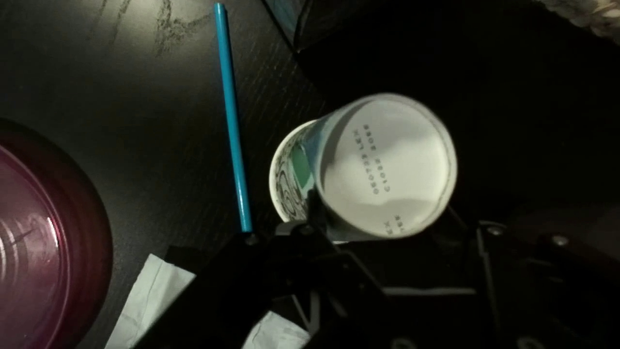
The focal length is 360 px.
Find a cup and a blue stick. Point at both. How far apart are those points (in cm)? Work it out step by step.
Cup: at (371, 154), depth ≈ 15.5 cm
Blue stick: at (238, 166), depth ≈ 24.7 cm
Gap across the image ≈ 7.7 cm
Depth gap = 24.7 − 15.5 = 9.2 cm
Total distance = √(gap across the image² + depth gap²) = √(7.7² + 9.2²) = 12.0 cm
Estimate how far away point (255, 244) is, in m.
0.115
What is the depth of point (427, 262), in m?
0.275
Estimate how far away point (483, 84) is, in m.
0.279
